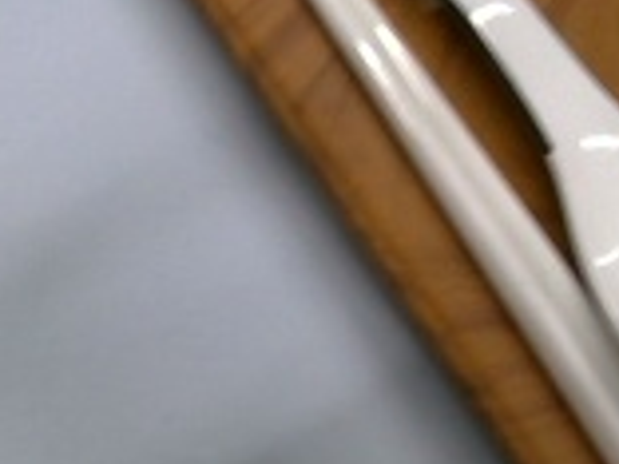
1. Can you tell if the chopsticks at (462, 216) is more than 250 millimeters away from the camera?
no
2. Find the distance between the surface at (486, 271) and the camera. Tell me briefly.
Around 167 millimeters.
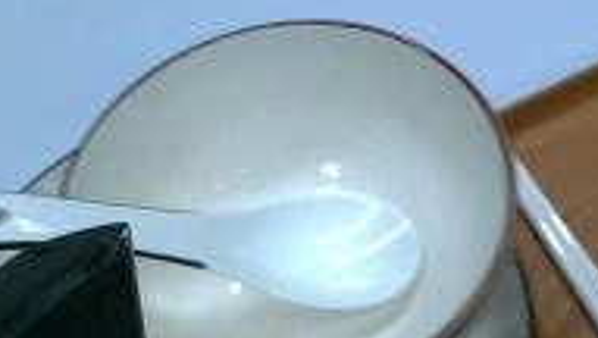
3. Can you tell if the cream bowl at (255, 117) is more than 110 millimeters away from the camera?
yes
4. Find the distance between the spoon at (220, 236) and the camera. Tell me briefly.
Around 197 millimeters.
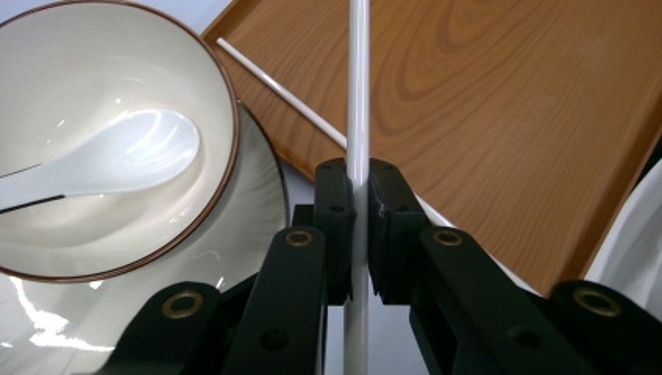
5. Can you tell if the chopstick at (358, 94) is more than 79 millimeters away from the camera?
yes
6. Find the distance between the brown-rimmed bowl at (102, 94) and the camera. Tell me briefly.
Around 168 millimeters.
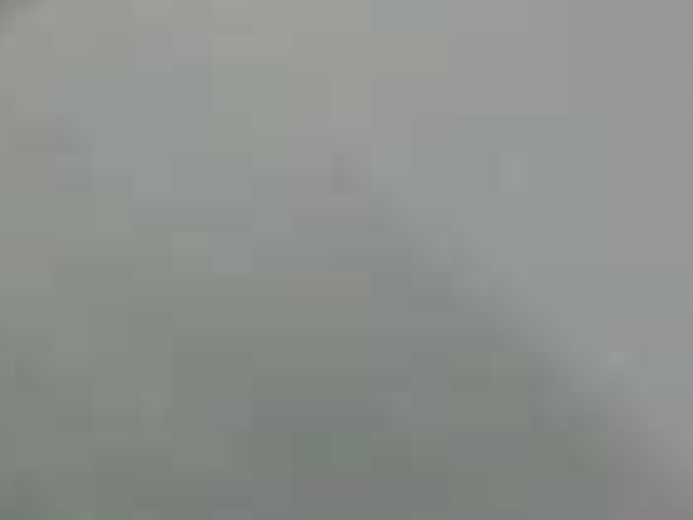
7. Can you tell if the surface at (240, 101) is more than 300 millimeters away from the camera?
no
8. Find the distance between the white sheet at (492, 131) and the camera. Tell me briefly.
Around 212 millimeters.
